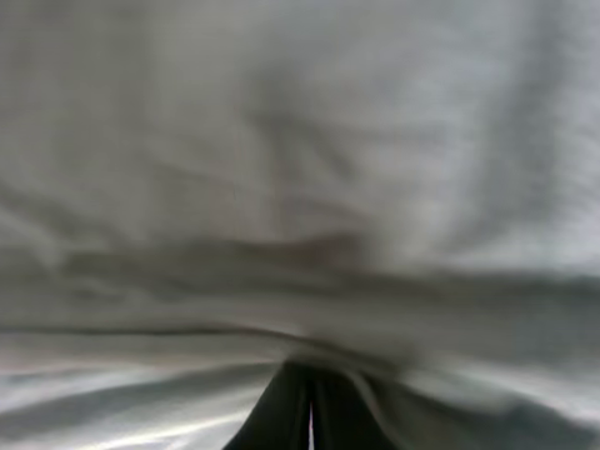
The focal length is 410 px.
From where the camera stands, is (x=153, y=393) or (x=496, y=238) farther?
(x=153, y=393)

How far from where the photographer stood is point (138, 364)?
113 millimetres

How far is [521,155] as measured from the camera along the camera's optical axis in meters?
0.083

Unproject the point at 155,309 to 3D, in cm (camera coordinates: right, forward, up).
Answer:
(-3.8, 10.9, -2.2)

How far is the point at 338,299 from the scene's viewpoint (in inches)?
3.88

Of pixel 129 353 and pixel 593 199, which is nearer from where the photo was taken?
pixel 593 199

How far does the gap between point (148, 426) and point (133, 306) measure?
0.038 m

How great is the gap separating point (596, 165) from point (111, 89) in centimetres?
10.5

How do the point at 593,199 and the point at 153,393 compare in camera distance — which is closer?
the point at 593,199

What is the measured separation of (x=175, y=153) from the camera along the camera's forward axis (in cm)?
9.5

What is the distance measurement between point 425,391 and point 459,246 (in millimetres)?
37

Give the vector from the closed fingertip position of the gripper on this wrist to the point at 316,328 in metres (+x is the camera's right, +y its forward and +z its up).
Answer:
(0.002, 0.005, 0.009)

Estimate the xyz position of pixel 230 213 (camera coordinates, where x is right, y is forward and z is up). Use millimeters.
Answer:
(-17, 99, 3)

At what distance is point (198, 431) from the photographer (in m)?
0.115

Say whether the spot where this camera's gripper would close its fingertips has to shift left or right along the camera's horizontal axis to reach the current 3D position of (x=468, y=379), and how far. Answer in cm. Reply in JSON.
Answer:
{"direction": "right", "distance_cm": 3.8}

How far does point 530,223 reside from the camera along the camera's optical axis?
0.086m

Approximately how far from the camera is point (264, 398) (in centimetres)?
7.0

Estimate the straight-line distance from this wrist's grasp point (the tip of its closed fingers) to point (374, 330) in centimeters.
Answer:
1.8

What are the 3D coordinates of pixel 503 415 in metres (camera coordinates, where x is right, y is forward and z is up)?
(0.050, 0.097, -0.047)

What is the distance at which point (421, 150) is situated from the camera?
86 mm

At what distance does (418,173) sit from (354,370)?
0.166 feet

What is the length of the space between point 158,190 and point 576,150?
93 millimetres

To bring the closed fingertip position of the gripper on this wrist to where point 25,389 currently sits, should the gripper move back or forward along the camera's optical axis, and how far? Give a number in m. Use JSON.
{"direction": "forward", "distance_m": 0.029}

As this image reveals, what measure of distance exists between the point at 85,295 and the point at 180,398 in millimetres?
38

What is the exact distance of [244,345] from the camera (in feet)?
0.346
